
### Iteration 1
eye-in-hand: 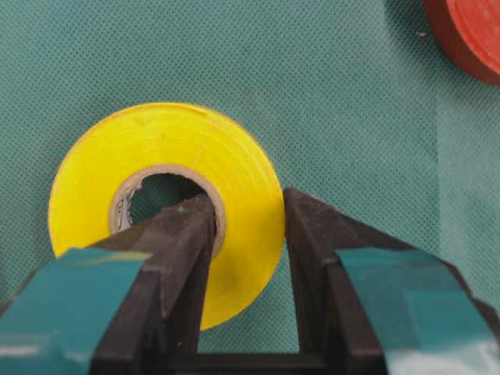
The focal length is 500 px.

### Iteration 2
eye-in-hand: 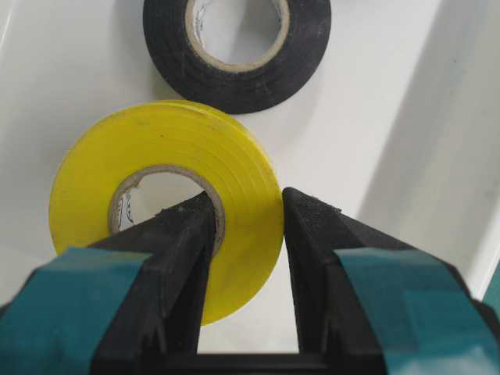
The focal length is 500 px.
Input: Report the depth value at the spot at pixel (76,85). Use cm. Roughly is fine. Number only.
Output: 20
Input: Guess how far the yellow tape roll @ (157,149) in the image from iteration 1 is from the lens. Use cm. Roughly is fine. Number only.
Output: 14
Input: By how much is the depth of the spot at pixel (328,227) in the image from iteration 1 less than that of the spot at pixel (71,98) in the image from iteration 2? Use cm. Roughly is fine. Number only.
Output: 9
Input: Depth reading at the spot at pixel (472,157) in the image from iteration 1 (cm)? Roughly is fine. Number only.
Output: 17
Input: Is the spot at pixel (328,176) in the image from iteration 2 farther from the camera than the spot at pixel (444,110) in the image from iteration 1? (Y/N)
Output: Y.
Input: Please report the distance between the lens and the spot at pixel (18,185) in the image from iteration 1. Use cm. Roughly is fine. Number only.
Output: 17
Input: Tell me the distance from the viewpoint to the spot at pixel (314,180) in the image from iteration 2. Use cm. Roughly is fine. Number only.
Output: 20
